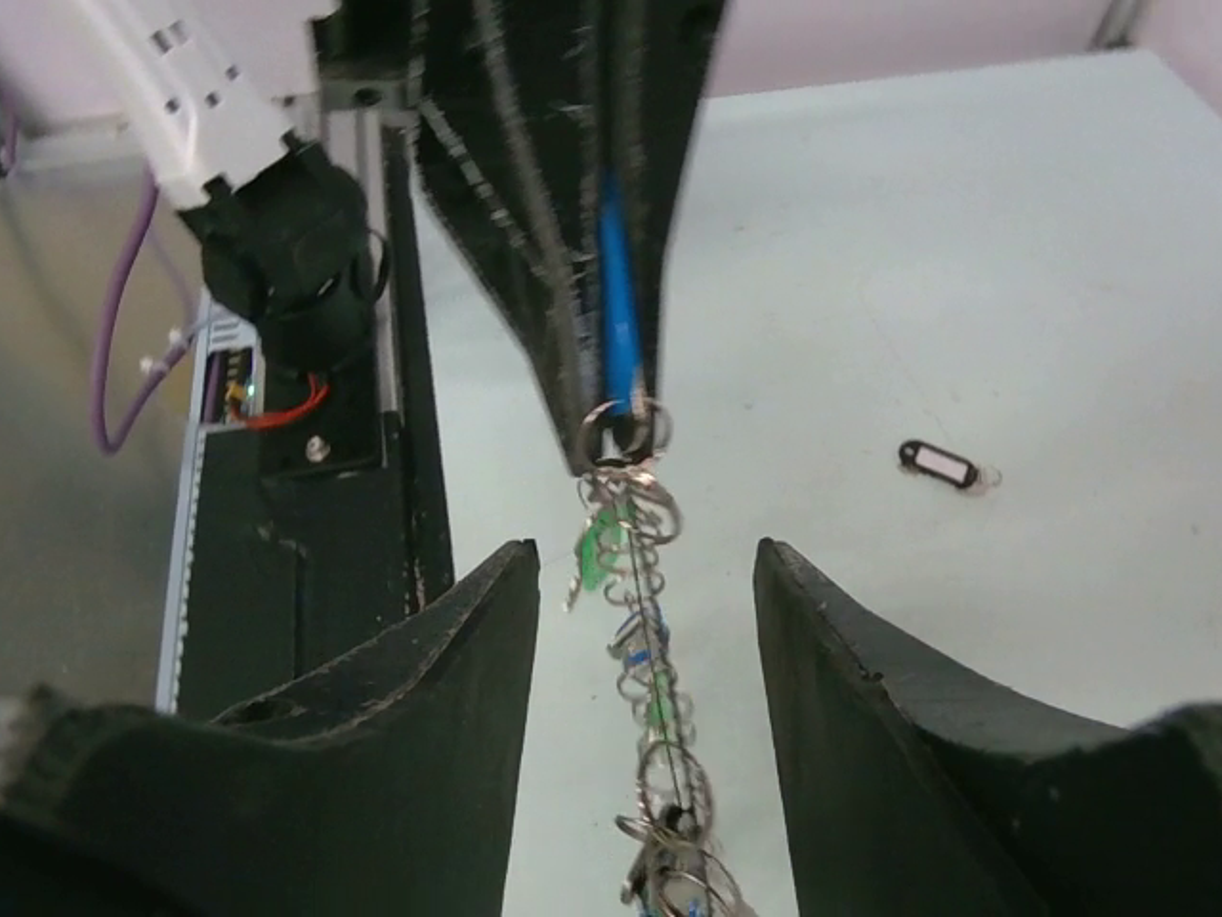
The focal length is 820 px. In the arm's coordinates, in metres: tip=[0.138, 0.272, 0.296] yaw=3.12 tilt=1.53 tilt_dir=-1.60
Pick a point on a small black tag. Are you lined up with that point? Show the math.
Small black tag: pixel (942, 463)
Going straight down, the gripper lands at: (637, 829)
Gap right in the picture ≈ 0.184 m
Gap up in the picture ≈ 0.223 m
Picture right, in the arm's axes = (cos(yaw), sin(yaw)) = (cos(3.12), sin(3.12)) = (-1.000, 0.022)
Picture up, in the arm's axes = (-sin(yaw), cos(yaw)) = (-0.022, -1.000)
Move = gap right · picture right + gap up · picture up = 0.184 · (-1.000, 0.022) + 0.223 · (-0.022, -1.000) = (-0.189, -0.219) m
Goal = tip + move = (0.138, 0.272) + (-0.189, -0.219) = (-0.051, 0.053) m
Length of the move = √((-0.189)² + (-0.219)²) = 0.289 m
Lined up (within 0.02 m)? 0.289 ≥ 0.02, so no
